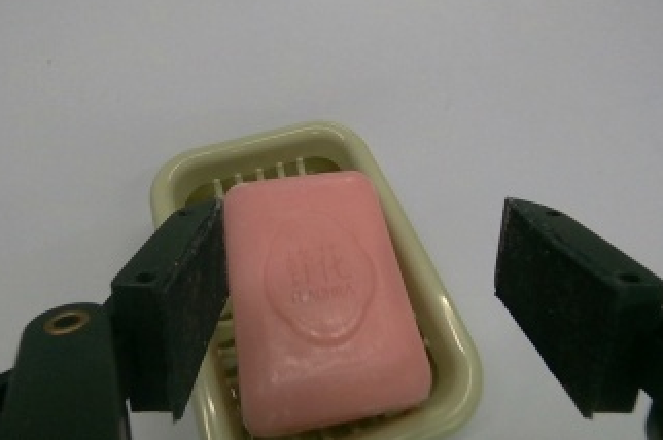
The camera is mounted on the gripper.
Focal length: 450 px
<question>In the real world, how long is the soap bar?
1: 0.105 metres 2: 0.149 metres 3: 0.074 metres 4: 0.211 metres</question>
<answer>3</answer>
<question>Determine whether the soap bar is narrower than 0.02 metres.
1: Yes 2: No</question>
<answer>2</answer>
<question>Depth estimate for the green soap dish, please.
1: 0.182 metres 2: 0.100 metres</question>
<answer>1</answer>
